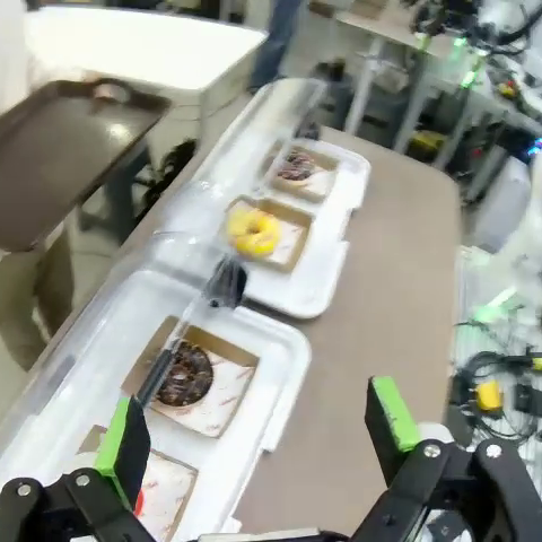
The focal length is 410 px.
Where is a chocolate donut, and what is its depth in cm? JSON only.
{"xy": [190, 377], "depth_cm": 52.0}
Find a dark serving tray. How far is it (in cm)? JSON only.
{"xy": [14, 181], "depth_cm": 54.3}
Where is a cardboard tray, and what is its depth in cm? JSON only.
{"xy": [215, 344], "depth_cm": 56.0}
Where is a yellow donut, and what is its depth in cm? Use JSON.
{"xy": [258, 239], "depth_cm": 66.5}
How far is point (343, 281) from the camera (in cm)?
67.3
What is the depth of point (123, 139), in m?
0.61
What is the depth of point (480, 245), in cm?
201.9
